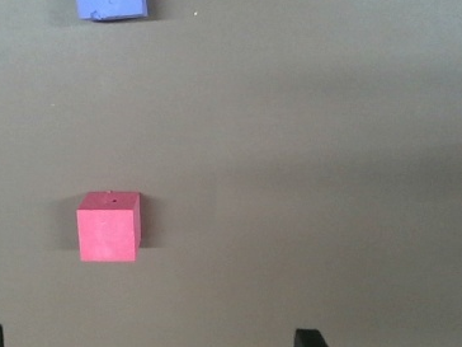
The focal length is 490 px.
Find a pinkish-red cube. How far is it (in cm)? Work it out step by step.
Position in the image: (107, 215)
Opposite edges: (109, 192), (109, 261)
Size in pixels = 261 - 192 = 69 px
Physical size: about 7.6 cm
Depth = focal length * physical size / size in pixels = 490 * 7.6 / 69 = 54.0 cm
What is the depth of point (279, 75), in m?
0.53
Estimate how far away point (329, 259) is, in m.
0.59
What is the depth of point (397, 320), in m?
0.61
